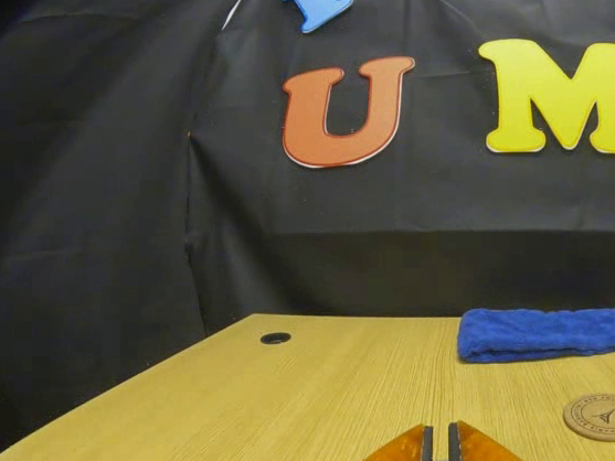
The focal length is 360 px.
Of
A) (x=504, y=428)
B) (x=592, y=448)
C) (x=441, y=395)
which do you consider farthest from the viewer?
(x=441, y=395)

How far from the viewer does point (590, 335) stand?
1.031ft

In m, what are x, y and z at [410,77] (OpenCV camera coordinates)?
(0.178, -0.365, 0.651)

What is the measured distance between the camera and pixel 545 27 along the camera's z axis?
502 millimetres

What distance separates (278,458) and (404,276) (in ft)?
1.45

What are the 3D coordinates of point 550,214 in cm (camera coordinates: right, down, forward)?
(39.2, -4.4, 48.2)

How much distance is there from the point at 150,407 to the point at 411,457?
1.173 ft

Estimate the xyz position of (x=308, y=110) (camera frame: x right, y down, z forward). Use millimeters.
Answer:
(-17, -302, 760)

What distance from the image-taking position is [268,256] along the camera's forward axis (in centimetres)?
76.1

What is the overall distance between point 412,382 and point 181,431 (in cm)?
26.2

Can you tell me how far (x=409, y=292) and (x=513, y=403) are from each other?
354mm

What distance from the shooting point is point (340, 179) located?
2.263 feet

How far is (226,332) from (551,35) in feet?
3.01

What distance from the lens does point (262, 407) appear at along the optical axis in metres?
0.33

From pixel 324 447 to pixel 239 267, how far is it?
596 mm

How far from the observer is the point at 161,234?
80.0cm

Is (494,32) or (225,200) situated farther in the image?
(225,200)

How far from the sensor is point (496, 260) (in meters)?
0.53

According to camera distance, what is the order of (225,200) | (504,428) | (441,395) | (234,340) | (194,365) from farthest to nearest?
(225,200) > (234,340) > (194,365) > (441,395) > (504,428)

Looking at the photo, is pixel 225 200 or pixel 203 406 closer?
pixel 203 406

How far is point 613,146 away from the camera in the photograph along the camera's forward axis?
1.407 ft

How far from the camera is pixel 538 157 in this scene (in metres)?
0.50

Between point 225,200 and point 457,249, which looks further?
point 225,200
